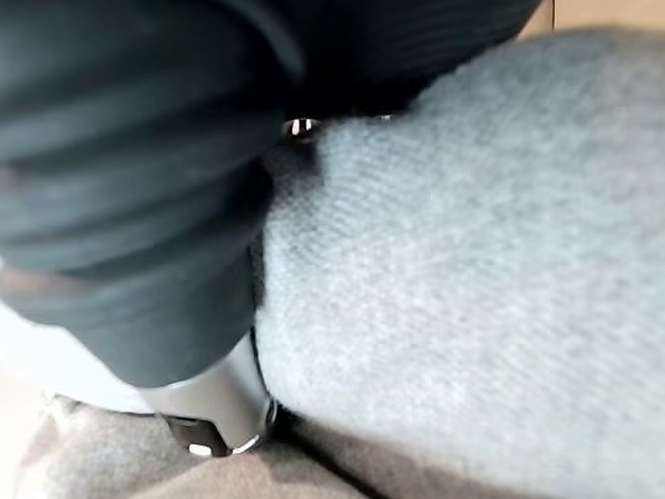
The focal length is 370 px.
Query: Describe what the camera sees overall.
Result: This is a blurry close-up. Dark and pale surfaces crowd most of the frame, with some brownish material along the bottom. Little of the surroundings can be made out.
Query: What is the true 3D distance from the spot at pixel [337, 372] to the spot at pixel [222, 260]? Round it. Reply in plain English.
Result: The distance is about 3 cm.
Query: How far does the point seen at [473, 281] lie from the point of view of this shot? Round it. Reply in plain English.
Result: Close to 5 cm.
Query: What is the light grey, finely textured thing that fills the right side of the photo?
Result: Grey fabric
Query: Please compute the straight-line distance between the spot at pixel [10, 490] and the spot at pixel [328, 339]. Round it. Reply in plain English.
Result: Best guess: 10 cm.
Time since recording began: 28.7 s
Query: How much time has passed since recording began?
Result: 28.7 s
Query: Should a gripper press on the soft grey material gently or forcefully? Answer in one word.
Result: Gently
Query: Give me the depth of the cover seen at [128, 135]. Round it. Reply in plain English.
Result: 3 cm or so.
